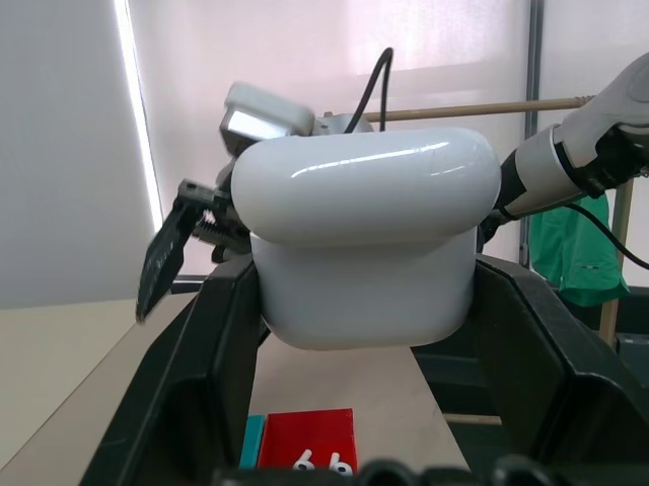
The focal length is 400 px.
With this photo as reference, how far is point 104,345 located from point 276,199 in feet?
1.865

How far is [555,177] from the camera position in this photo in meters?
0.315

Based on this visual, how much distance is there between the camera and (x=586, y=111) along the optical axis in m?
0.293

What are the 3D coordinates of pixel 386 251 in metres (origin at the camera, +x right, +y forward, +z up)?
(0.013, 0.086, -0.002)

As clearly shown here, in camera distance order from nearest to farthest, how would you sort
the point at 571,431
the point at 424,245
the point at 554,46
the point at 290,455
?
1. the point at 571,431
2. the point at 424,245
3. the point at 290,455
4. the point at 554,46

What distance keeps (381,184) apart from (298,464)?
0.943ft

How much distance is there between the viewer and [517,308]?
0.072 m

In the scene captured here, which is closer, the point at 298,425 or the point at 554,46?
the point at 298,425

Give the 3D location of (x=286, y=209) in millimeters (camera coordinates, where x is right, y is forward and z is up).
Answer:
(-7, 74, 7)

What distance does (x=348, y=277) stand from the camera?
8.9 cm

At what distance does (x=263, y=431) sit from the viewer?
316 millimetres

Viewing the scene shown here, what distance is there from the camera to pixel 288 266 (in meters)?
0.088

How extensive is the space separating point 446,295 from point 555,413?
0.032 metres

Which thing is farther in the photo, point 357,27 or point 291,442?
point 357,27

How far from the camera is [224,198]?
0.696 ft

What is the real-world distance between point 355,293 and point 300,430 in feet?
0.901

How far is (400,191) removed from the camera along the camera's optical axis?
73 millimetres
